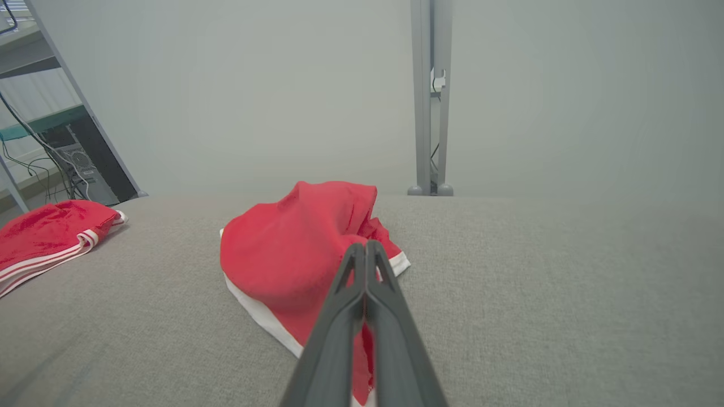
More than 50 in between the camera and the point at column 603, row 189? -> no
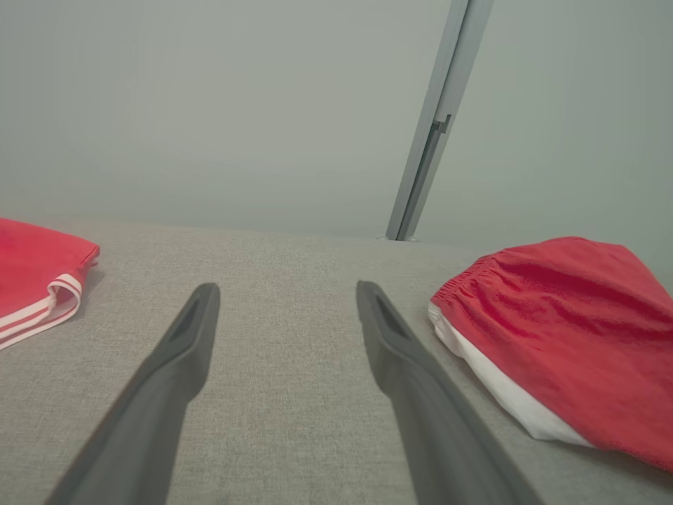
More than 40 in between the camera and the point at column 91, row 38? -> no
